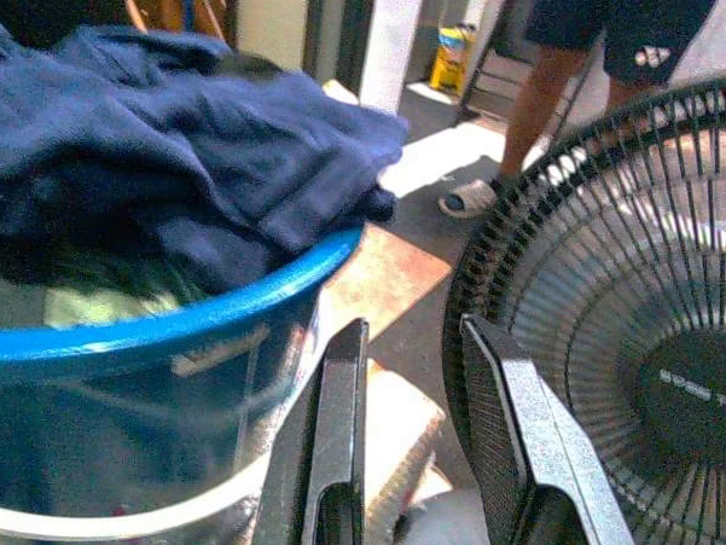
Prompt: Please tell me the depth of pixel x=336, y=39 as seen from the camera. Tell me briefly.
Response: It's roughly 1.046 m from the lens.

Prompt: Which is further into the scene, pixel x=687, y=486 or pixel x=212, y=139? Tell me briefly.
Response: Pixel x=687, y=486, by depth.

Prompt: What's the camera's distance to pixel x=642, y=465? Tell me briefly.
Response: Roughly 0.301 m from the viewpoint.

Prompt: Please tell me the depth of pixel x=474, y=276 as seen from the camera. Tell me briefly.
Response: Close to 0.350 m.

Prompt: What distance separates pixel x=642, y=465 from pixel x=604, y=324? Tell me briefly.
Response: They're about 0.088 m apart.

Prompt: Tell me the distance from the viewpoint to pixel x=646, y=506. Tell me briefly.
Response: Roughly 0.303 m.

